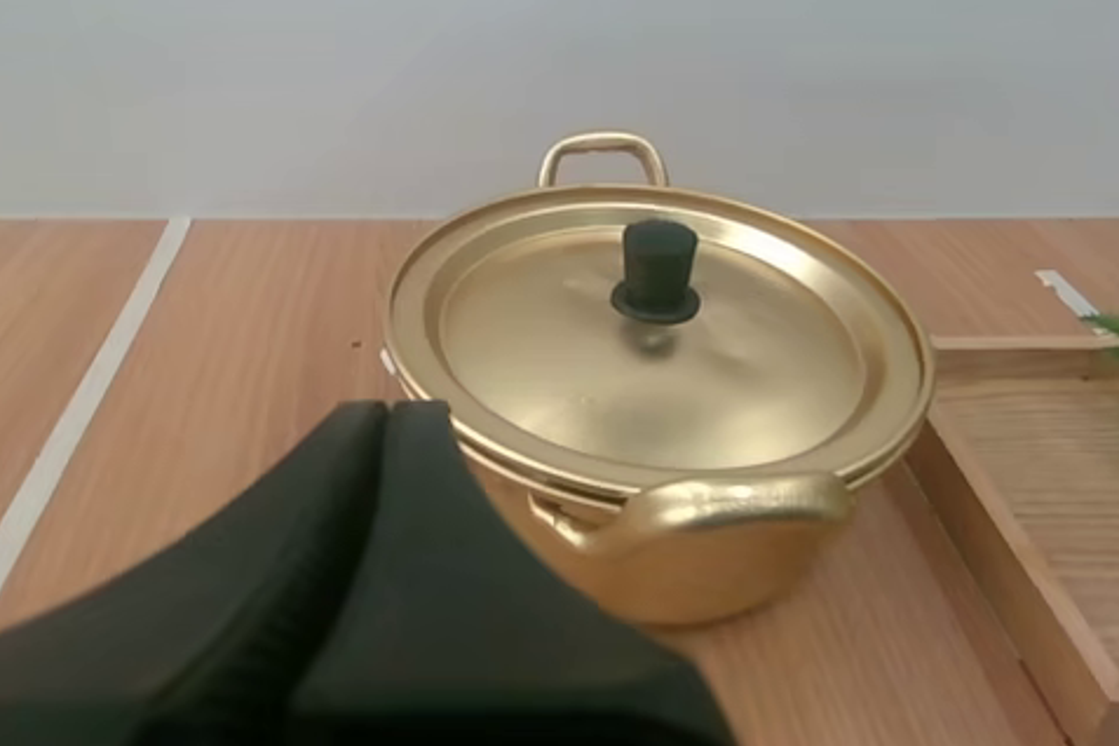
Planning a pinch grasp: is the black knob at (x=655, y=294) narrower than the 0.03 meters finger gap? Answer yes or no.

yes

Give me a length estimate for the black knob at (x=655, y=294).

0.032 meters

